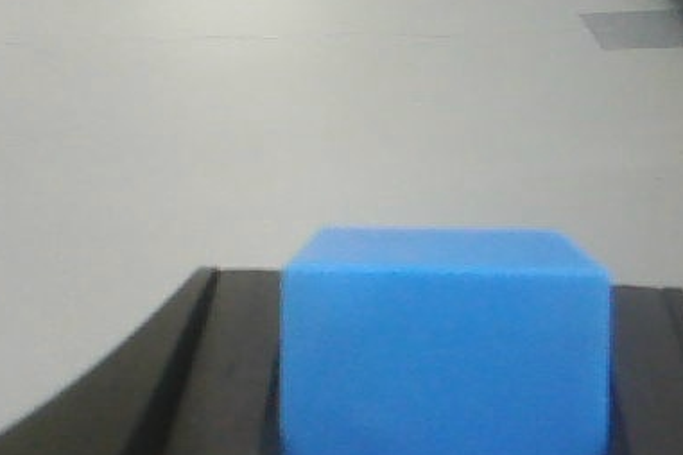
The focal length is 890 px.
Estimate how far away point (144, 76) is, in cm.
156.6
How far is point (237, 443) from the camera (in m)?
0.092
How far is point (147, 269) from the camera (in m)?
1.281
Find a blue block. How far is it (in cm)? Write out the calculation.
Position in the image: (445, 353)
Opposite edges: (282, 409), (608, 409)
Apparent size = 608 - 282 = 326 px
Physical size: about 3.7 cm
Distance = focal length * physical size / apparent size = 890 * 3.7 / 326 = 10.1 cm
